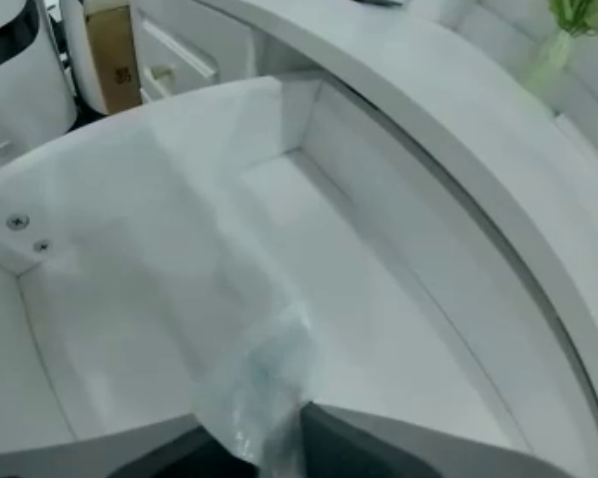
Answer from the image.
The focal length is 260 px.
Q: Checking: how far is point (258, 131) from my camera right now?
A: About 22.2 cm.
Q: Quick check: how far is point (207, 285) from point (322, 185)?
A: About 14.7 cm.
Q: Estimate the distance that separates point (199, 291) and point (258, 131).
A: About 14.4 cm.
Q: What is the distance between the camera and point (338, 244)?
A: About 22.4 cm.
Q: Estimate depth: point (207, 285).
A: About 17.7 cm.
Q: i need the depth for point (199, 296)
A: About 17.1 cm.
